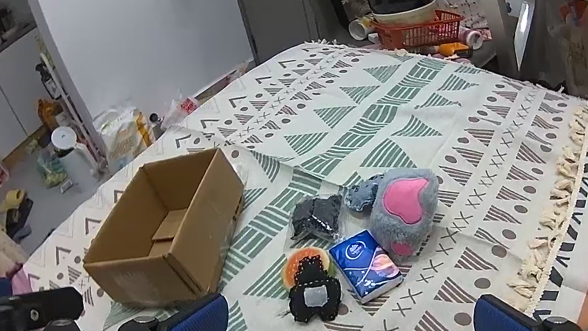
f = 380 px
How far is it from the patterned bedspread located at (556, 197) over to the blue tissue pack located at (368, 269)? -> 10.7 inches
